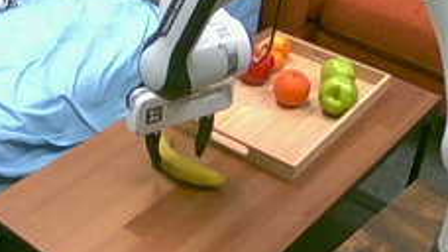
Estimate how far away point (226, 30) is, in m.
1.17
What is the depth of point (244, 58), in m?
1.17
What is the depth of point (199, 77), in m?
1.13
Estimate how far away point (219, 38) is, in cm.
115.4
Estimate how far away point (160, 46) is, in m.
1.12
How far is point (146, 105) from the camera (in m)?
1.28
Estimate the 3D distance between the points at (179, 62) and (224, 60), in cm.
8.9
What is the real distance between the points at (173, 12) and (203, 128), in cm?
35.3
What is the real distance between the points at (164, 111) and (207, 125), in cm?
11.2
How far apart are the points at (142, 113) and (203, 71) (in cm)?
18.6
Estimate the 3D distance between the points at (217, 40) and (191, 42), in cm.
9.0
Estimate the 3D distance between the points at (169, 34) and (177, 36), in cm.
1.5
